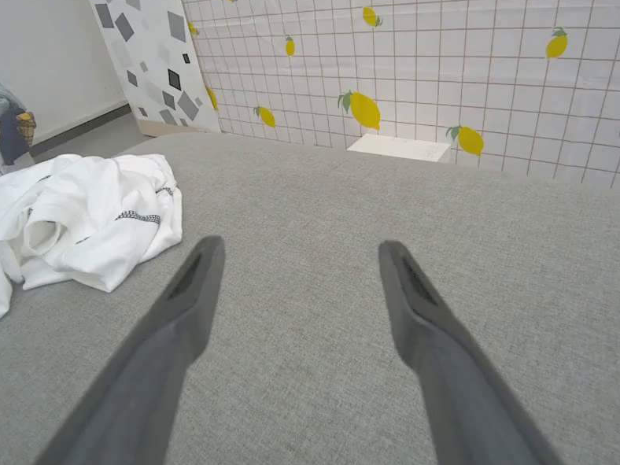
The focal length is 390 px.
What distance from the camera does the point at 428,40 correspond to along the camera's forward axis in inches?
31.08

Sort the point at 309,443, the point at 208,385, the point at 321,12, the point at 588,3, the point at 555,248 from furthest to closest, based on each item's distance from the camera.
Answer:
the point at 321,12 → the point at 588,3 → the point at 555,248 → the point at 208,385 → the point at 309,443

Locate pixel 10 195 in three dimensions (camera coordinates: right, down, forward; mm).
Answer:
(-307, -38, 377)

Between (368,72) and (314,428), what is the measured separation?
0.867 meters

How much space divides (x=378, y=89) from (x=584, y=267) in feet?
2.486

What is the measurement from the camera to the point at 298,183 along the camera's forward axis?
39.1 centimetres

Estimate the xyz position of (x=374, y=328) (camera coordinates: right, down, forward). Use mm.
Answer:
(37, 55, 230)

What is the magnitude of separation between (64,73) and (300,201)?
189.7 cm

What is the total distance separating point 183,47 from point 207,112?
221mm

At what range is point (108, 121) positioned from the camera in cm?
193.8

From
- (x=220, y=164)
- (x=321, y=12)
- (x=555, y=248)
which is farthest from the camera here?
(x=321, y=12)

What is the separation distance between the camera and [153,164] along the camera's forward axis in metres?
0.428

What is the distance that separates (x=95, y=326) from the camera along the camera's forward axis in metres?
0.272

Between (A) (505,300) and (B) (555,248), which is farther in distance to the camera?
(B) (555,248)

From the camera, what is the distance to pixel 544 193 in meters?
0.326

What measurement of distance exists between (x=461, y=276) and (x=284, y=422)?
0.141 metres

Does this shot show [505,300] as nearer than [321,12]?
Yes

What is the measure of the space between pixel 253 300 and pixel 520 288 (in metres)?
0.166

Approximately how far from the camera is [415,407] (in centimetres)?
19.1

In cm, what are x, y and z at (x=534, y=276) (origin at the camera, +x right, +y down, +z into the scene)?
(13.8, 2.7, 24.7)

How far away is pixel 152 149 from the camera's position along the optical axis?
1.861 ft

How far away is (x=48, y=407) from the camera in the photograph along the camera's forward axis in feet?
0.748

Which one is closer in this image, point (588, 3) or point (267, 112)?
point (588, 3)
